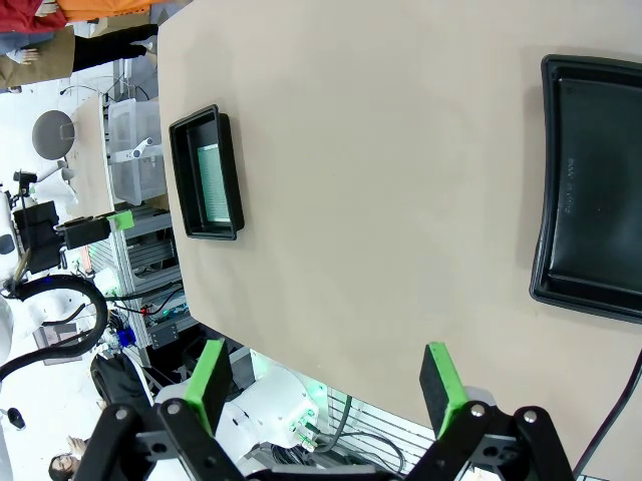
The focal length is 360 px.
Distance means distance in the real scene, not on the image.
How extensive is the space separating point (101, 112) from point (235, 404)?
122.0 centimetres

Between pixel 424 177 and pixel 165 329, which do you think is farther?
pixel 165 329

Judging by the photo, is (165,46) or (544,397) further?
(165,46)

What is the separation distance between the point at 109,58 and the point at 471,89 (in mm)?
2462

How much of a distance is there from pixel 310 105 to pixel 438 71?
153mm

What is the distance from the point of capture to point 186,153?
54.0 centimetres

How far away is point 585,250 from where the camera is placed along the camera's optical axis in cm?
23.6

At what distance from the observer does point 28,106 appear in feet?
6.588

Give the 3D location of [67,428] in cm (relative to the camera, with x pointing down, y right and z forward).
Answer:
(142.1, -201.4, 210.5)

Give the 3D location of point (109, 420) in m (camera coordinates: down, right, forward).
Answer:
(0.048, -0.060, 0.082)

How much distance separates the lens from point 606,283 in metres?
0.228

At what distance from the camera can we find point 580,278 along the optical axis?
0.796ft

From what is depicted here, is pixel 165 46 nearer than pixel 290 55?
No

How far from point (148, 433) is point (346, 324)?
0.361 metres

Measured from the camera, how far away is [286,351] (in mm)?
529

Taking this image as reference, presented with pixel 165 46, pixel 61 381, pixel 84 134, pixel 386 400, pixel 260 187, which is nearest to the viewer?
pixel 386 400

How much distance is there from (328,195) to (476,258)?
17.6 centimetres

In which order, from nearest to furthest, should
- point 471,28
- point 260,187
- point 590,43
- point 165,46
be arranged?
point 590,43 → point 471,28 → point 260,187 → point 165,46

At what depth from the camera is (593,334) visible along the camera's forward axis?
245 millimetres

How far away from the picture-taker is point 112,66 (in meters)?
2.471

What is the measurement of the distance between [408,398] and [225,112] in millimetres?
452

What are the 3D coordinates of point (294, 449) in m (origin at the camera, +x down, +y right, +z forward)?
(0.506, -0.064, 0.817)

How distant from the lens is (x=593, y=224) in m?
0.227
